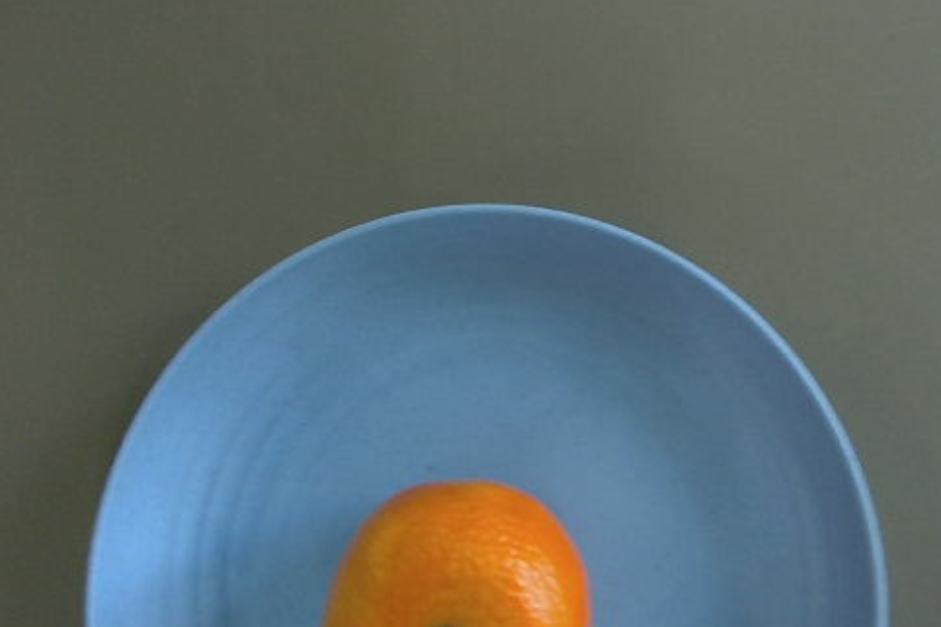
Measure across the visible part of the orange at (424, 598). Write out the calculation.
Real span ≈ 6.9 cm
Endpoints: (330, 598), (588, 598)
Apparent span = 588 - 330 = 258 px
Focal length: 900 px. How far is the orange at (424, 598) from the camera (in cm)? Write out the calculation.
Distance = focal length * real span / apparent span = 900 * 6.9 / 258 = 24.1 cm
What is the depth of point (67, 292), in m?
0.297
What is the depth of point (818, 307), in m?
0.282
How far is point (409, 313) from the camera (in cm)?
27.7
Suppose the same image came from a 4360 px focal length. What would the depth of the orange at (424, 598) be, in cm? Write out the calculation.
Distance = focal length * real span / apparent span = 4360 * 6.9 / 258 = 116.6 cm
